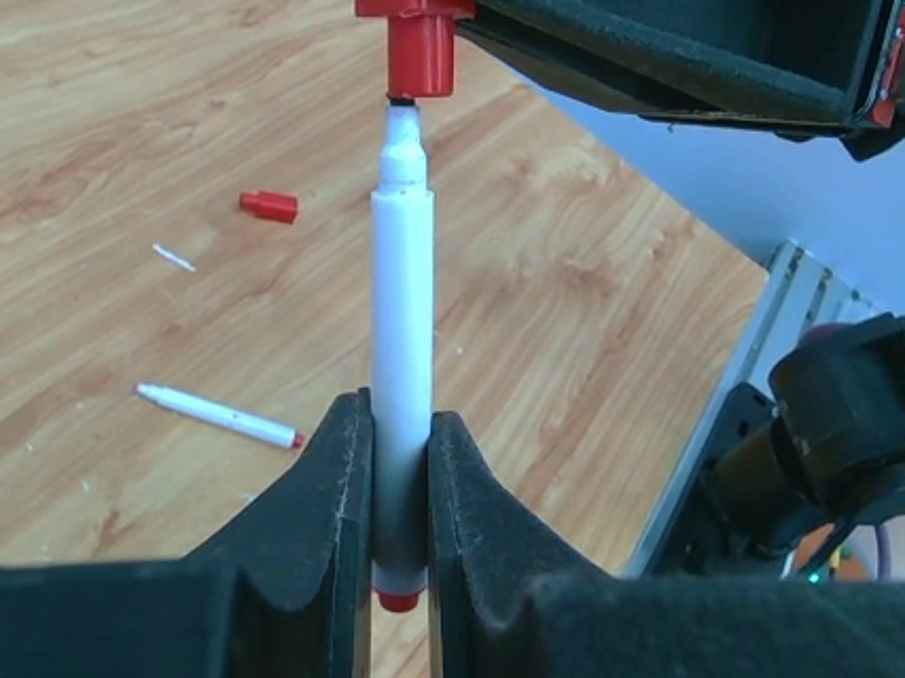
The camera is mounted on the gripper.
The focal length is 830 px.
* **the white pen seen at (401, 200) measured length:** 3.1 in.
